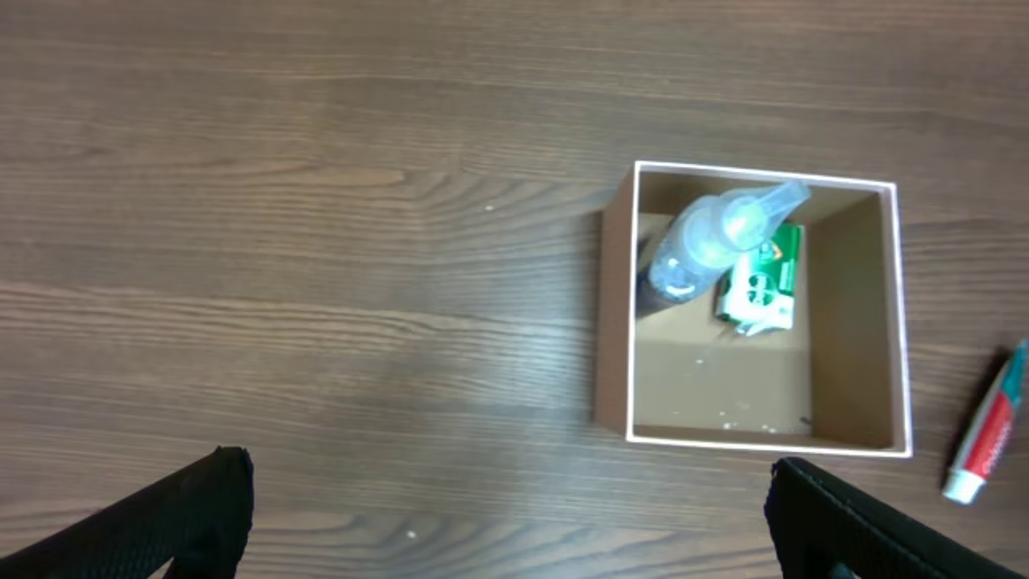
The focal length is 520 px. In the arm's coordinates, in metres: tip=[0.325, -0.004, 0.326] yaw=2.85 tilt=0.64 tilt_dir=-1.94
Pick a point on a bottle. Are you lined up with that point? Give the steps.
Bottle: at (727, 222)
Going straight down, the gripper lands at: (488, 408)
Offset right in the picture ≈ 0.129 m
Offset up in the picture ≈ 0.109 m
Picture right, in the arm's axes = (cos(yaw), sin(yaw)) = (cos(2.85), sin(2.85)) = (-0.958, 0.287)
Picture up, in the arm's axes = (-sin(yaw), cos(yaw)) = (-0.287, -0.958)
Move = offset right * picture right + offset up * picture up = 0.129 * (-0.958, 0.287) + 0.109 * (-0.287, -0.958) = (-0.155, -0.067) m
Target = tip + move = (0.325, -0.004) + (-0.155, -0.067) = (0.170, -0.071) m
Length of the move = sqrt((-0.155)^2 + (-0.067)^2) = 0.169 m
Lined up (within 0.02 m)? 0.169 >= 0.02, so no
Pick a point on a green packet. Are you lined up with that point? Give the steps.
Green packet: at (759, 282)
Going straight down, the gripper lands at: (488, 408)
Offset right in the picture ≈ 0.215 m
Offset up in the picture ≈ 0.102 m
Picture right, in the arm's axes = (cos(yaw), sin(yaw)) = (cos(2.85), sin(2.85)) = (-0.958, 0.287)
Picture up, in the arm's axes = (-sin(yaw), cos(yaw)) = (-0.287, -0.958)
Move = offset right * picture right + offset up * picture up = 0.215 * (-0.958, 0.287) + 0.102 * (-0.287, -0.958) = (-0.235, -0.036) m
Target = tip + move = (0.325, -0.004) + (-0.235, -0.036) = (0.090, -0.040) m
Length of the move = sqrt((-0.235)^2 + (-0.036)^2) = 0.238 m
Lined up (within 0.02 m)? 0.238 >= 0.02, so no
